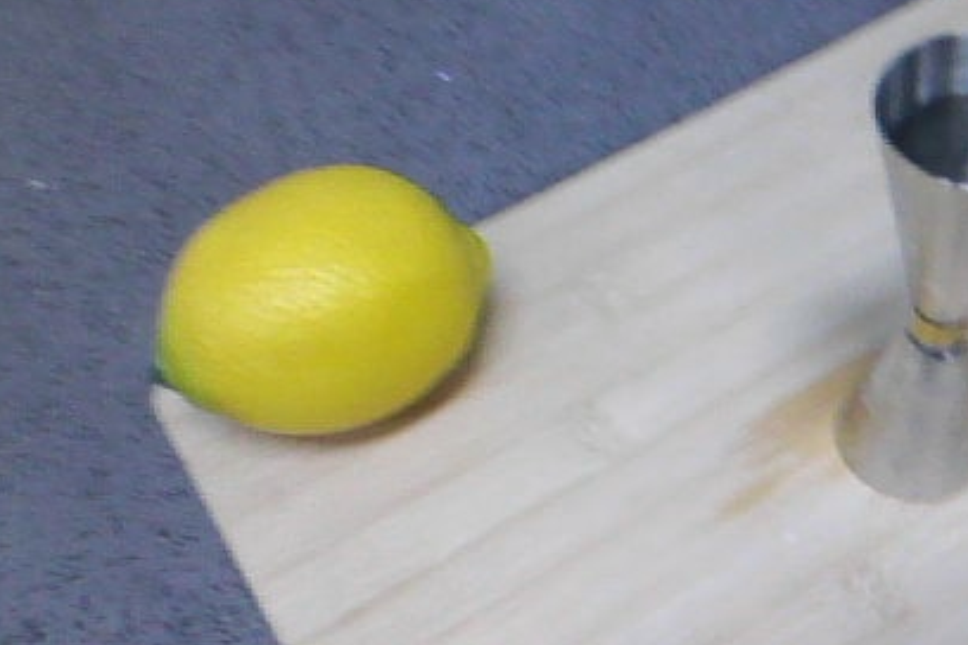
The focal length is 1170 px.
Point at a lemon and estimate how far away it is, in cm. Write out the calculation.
Location: (321, 304)
Edges: (162, 299), (482, 299)
Span in pixels = 482 − 162 = 320 px
Physical span ≈ 8.1 cm
Distance = focal length × physical span / span in pixels = 1170 × 8.1 / 320 = 29.6 cm
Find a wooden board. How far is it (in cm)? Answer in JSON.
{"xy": [627, 518], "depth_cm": 31.4}
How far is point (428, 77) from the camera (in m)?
0.447
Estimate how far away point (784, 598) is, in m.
0.301
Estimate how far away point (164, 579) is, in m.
0.329
